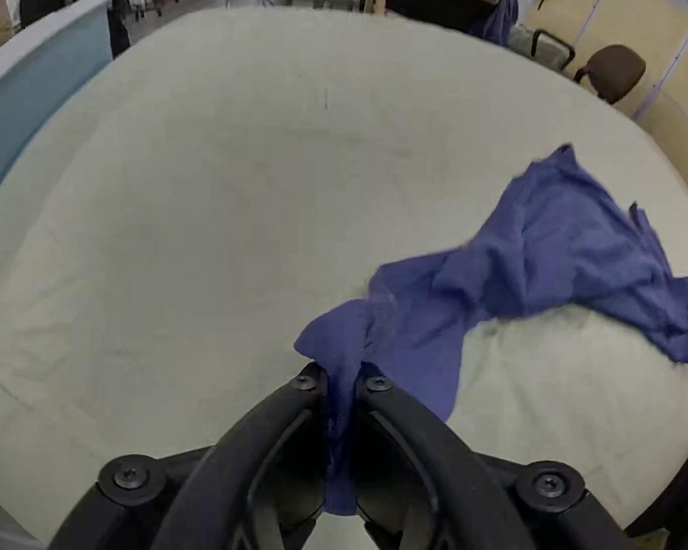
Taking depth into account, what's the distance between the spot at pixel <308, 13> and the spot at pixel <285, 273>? 76.7 centimeters
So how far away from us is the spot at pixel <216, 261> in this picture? 21.3 centimeters
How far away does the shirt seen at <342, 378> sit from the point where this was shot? 10.0 centimeters
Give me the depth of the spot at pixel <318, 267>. 22.3 centimeters
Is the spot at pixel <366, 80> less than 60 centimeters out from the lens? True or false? True
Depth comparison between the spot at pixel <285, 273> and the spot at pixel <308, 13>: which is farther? The spot at pixel <308, 13>
